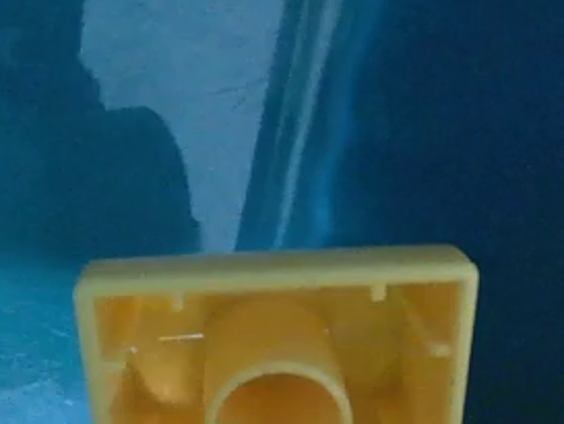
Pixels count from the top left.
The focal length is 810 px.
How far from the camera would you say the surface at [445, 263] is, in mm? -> 72 mm
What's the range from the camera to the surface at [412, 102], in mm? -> 120 mm
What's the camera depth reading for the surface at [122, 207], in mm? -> 122 mm
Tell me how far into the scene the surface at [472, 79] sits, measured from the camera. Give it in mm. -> 110 mm
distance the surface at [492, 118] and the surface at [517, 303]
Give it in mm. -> 24 mm
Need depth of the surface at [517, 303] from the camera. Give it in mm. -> 98 mm
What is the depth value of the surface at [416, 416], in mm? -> 79 mm
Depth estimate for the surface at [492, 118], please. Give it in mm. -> 106 mm
